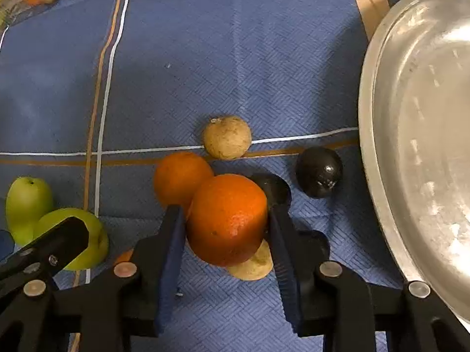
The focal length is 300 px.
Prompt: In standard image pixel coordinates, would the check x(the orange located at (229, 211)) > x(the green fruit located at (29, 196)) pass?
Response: yes

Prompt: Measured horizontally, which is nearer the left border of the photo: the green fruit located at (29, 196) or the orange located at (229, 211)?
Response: the green fruit

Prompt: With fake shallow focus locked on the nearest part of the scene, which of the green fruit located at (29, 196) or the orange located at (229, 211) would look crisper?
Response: the orange

